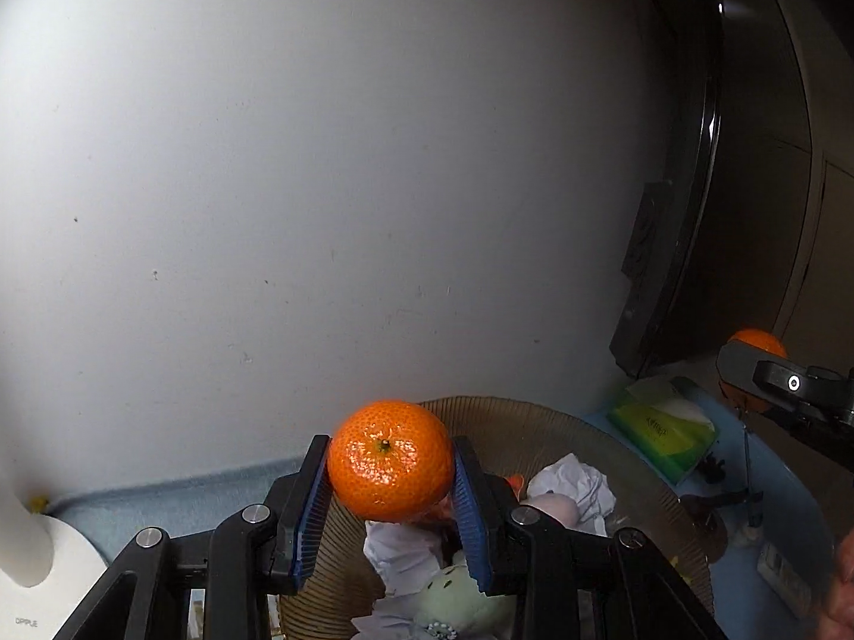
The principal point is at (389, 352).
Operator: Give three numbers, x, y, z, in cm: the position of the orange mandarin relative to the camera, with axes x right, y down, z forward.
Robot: (0.0, 3.0, 9.8)
